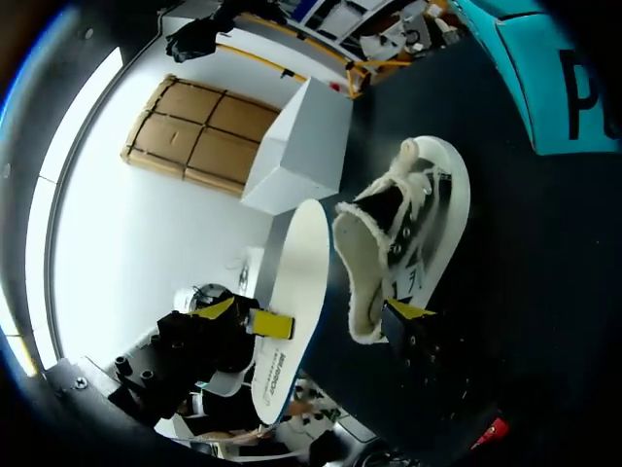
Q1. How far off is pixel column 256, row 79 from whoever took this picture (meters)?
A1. 1.449 m

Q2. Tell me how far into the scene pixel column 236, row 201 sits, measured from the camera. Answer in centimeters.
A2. 145.5 cm

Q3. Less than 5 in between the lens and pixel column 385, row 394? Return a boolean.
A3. false

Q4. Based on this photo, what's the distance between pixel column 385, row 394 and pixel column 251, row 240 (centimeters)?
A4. 143.5 cm

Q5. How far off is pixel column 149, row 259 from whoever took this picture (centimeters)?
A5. 112.4 cm

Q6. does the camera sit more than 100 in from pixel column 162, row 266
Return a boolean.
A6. false

